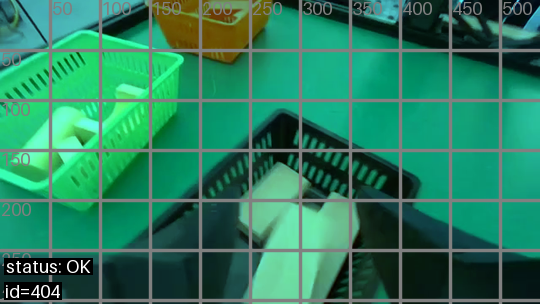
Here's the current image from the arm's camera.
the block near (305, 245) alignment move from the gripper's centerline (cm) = right: 0.8, then down: 4.3
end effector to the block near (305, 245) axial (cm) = 2.8
